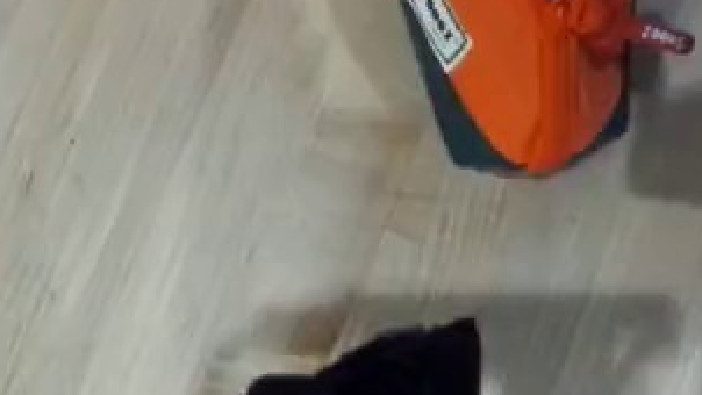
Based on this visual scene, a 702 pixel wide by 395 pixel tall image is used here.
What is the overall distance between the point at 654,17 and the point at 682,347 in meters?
0.145

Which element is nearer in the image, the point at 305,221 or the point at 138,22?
the point at 305,221

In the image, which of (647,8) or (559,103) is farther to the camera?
(647,8)

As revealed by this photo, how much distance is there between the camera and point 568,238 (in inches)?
13.76

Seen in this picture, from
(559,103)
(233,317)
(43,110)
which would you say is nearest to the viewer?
(559,103)

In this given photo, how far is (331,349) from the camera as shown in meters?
0.353

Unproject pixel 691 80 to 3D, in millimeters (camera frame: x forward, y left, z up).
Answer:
(357, -148, 52)

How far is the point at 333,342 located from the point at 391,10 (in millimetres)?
147

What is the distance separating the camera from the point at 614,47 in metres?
0.293

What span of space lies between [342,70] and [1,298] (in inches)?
6.75

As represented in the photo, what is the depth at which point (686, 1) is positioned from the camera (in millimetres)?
365

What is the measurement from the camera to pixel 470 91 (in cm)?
32.9

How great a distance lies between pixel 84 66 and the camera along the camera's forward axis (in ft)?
1.293

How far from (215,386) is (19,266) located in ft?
0.318

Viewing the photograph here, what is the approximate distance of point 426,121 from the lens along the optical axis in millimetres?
369

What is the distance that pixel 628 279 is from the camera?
342 mm

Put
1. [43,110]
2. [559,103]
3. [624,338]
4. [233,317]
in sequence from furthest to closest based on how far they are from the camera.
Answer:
[43,110]
[233,317]
[624,338]
[559,103]

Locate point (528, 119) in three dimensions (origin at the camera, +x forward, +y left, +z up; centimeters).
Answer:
(30.8, -6.5, 2.9)

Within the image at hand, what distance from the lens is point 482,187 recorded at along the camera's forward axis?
1.179ft

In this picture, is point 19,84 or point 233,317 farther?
point 19,84

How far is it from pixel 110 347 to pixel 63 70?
4.78 inches

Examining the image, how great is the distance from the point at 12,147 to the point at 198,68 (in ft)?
0.278

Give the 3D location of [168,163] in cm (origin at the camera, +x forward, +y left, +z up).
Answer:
(38.0, 7.6, 1.3)
